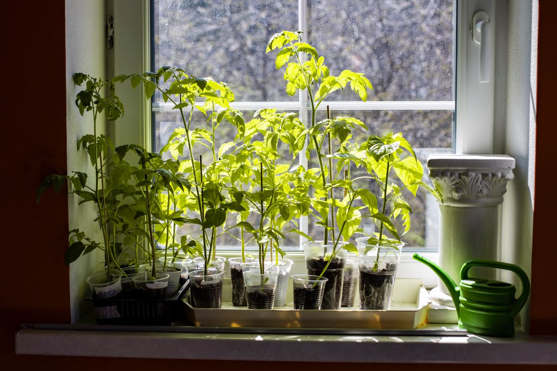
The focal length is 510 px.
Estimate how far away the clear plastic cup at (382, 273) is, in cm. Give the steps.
Endpoints: (378, 245), (365, 309)
Physical size ≈ 17.4 cm
Size in pixels = √((378 − 365)² + (309 − 245)²) = 65 px
Distance from the camera = focal length × physical size ÷ size in pixels = 510 × 17.4 ÷ 65 = 136.5 cm
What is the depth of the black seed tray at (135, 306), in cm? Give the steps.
Endpoints: (92, 304), (189, 286)
Physical size ≈ 25.5 cm
Size in pixels = √((189 − 92)² + (304 − 286)²) = 99 px
Distance from the camera = focal length × physical size ÷ size in pixels = 510 × 25.5 ÷ 99 = 131.4 cm
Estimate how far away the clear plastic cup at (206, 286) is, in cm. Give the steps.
Endpoints: (207, 268), (207, 308)
Physical size ≈ 10.6 cm
Size in pixels = 308 − 268 = 40 px
Distance from the camera = focal length × physical size ÷ size in pixels = 510 × 10.6 ÷ 40 = 135.2 cm
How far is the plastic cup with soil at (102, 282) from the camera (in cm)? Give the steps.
Endpoints: (86, 282), (121, 282)
Physical size ≈ 8.9 cm
Size in pixels = 121 − 86 = 35 px
Distance from the camera = focal length × physical size ÷ size in pixels = 510 × 8.9 ÷ 35 = 129.7 cm
